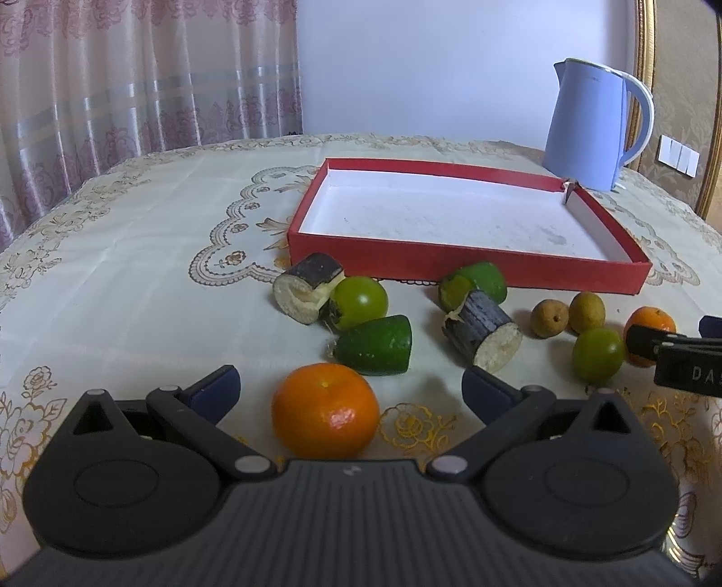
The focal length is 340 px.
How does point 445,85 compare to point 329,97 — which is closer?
point 445,85

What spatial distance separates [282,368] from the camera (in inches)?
6.78

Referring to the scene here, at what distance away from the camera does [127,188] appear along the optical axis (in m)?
0.419

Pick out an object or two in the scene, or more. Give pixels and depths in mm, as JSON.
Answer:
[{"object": "cloth", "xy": [135, 270], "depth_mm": 245}]

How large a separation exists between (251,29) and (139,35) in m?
0.452

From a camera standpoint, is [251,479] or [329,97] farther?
[329,97]

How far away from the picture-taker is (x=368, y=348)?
0.159 m

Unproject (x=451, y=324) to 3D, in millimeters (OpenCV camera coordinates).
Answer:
(52, 21, 174)

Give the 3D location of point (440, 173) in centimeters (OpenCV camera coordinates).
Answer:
(9.8, -12.7, 35.8)

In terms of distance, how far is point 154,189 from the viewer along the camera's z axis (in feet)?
1.329

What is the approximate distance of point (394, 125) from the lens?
110.6cm

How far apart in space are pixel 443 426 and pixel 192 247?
0.812ft

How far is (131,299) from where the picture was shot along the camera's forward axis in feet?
0.704

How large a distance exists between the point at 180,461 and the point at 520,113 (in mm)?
1212

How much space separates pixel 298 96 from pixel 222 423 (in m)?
1.314

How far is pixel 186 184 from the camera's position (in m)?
0.412

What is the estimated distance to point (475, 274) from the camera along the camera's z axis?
0.192 m

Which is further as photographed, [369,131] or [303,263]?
[369,131]
